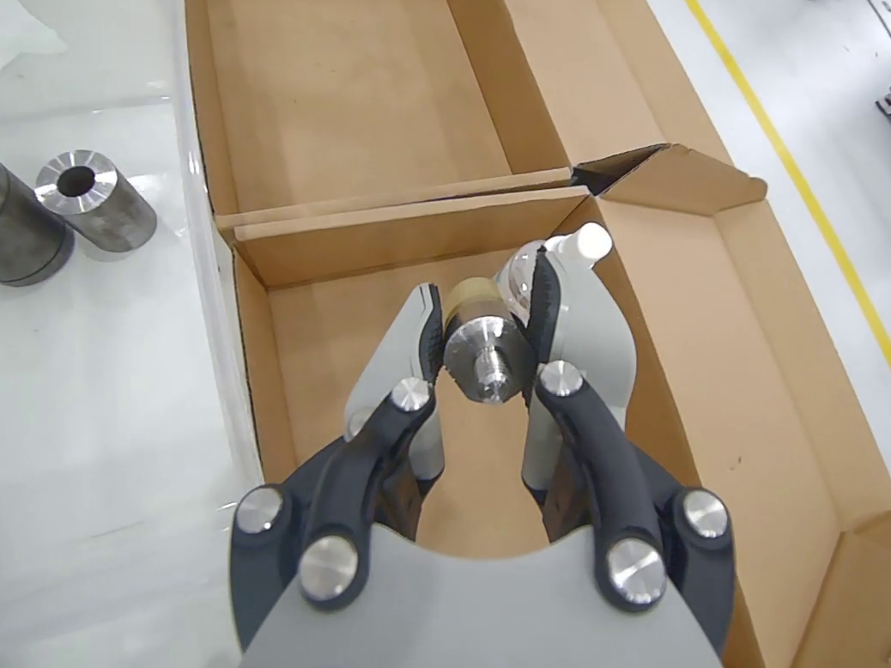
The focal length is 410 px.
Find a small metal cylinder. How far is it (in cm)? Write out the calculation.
Position in the image: (81, 185)
Endpoints: (73, 226), (123, 175)
Apparent span = √((123 - 73)² + (226 - 175)²) = 71 px
Physical span ≈ 3.6 cm
Distance = focal length × physical span / apparent span = 410 × 3.6 / 71 = 20.8 cm
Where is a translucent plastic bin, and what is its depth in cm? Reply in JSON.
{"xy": [112, 458], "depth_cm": 20.7}
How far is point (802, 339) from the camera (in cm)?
38.2
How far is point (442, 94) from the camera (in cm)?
34.5
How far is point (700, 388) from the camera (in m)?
0.27
